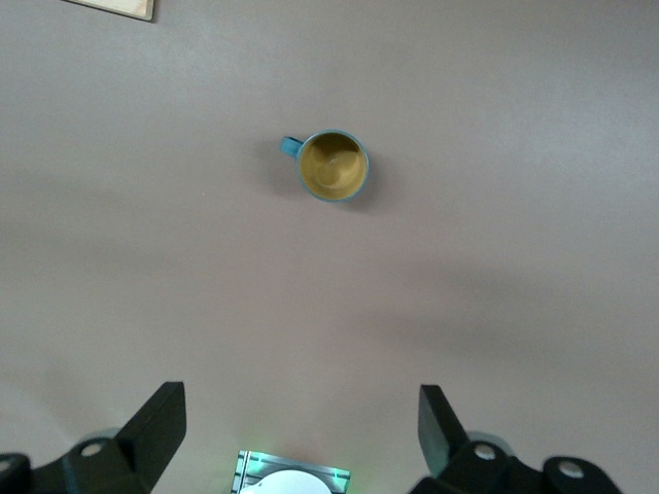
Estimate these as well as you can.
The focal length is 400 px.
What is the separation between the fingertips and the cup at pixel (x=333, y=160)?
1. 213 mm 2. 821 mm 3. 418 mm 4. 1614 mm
3
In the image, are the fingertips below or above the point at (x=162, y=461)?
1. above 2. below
1
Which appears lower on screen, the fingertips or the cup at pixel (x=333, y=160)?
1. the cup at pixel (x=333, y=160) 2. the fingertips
2
